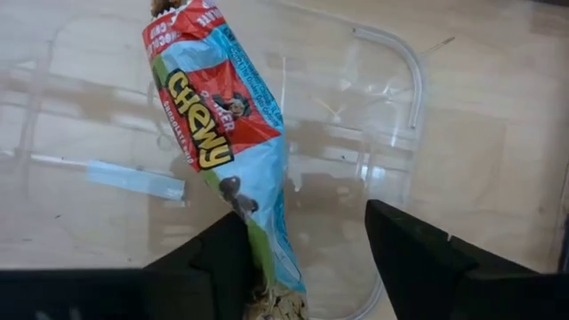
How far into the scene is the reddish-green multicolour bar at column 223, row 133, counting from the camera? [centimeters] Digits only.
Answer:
7.5
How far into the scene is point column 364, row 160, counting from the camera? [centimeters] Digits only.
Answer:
13.5
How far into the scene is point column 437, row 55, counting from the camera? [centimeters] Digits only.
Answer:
13.8
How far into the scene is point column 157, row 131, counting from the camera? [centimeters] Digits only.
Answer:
12.4
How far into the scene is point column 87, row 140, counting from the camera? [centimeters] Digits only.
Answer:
12.1
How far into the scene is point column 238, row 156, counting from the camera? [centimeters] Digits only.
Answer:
7.5
